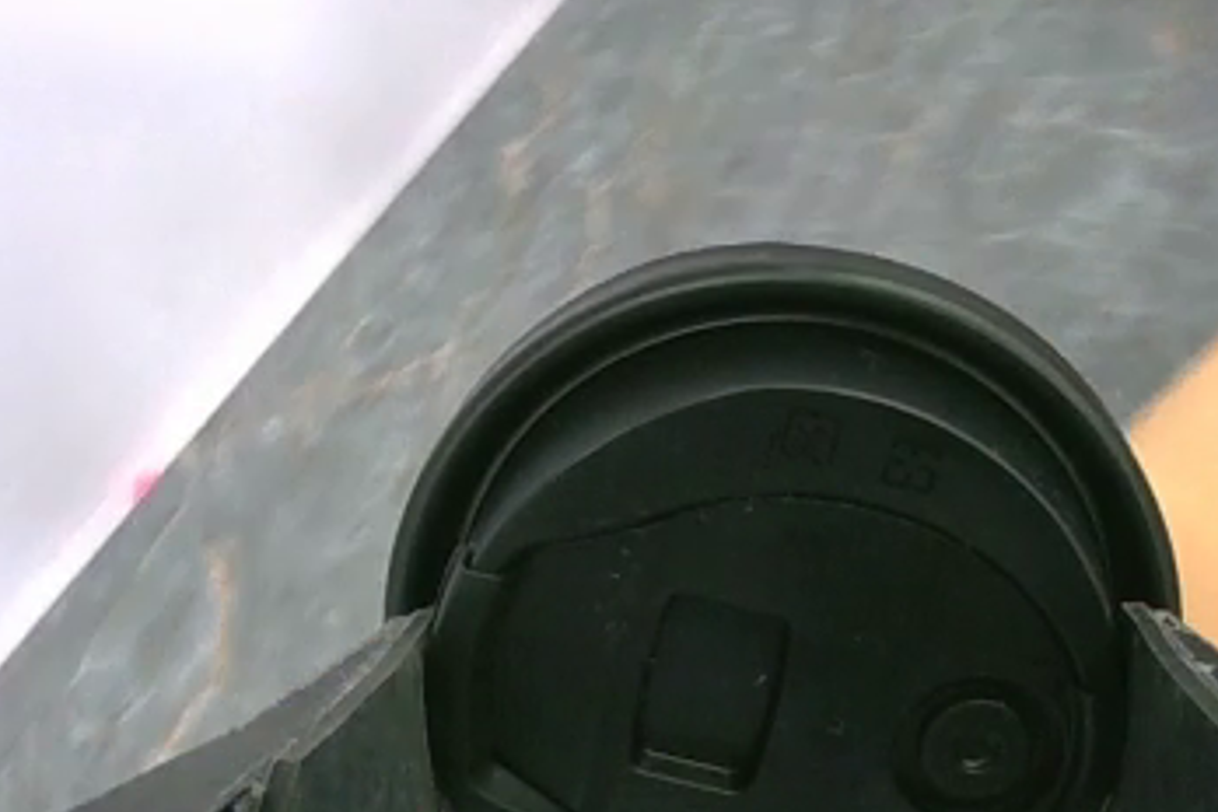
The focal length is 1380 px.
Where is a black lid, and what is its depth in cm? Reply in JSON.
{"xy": [775, 610], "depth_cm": 13.8}
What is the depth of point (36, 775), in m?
0.678
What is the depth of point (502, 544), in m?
0.136
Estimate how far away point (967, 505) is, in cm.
13.4
